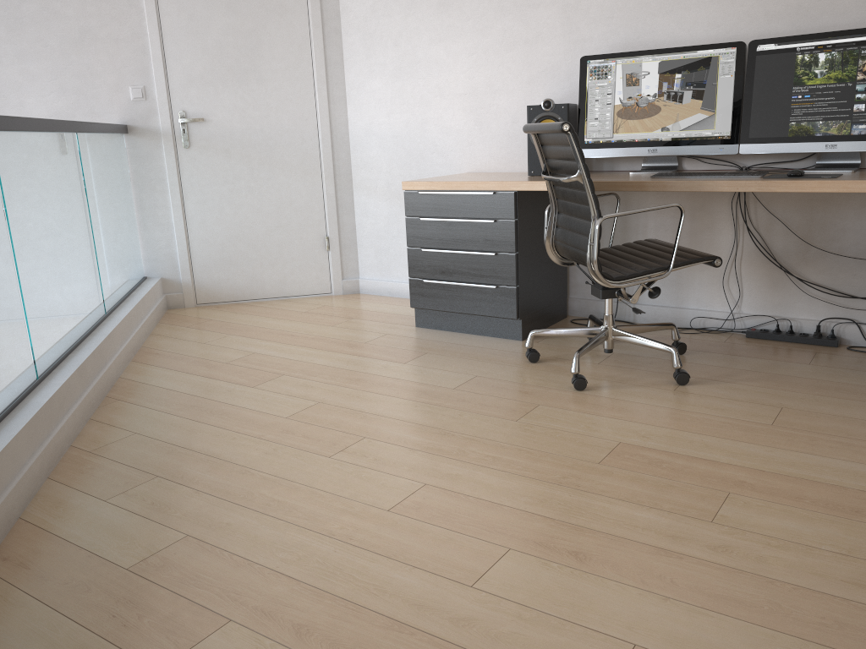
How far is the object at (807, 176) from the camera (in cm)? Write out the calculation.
Endpoints: (763, 176), (842, 176)
Real size: about 29.7 cm
Size in pixels = 842 - 763 = 79 px
Focal length: about 750 px
Distance from the camera = focal length * real size / size in pixels = 750 * 29.7 / 79 = 282.0 cm
